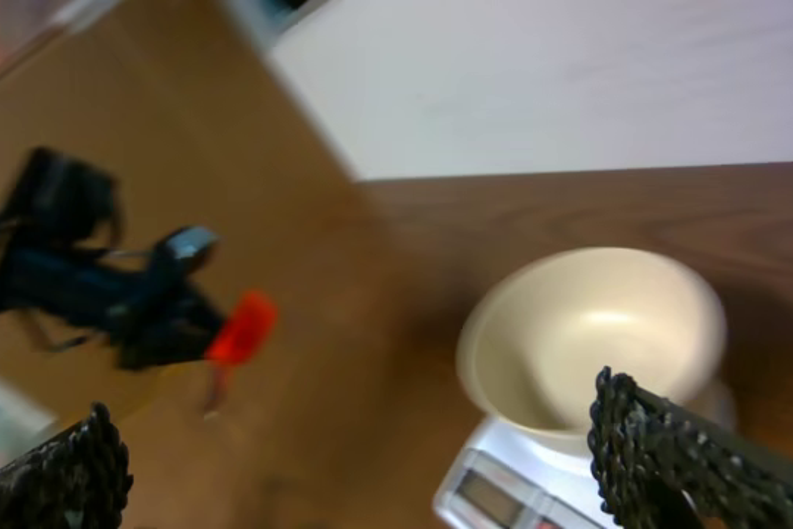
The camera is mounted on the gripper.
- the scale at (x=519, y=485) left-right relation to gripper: right
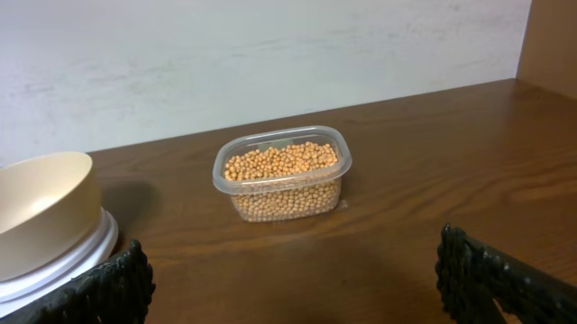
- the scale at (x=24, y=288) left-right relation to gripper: left
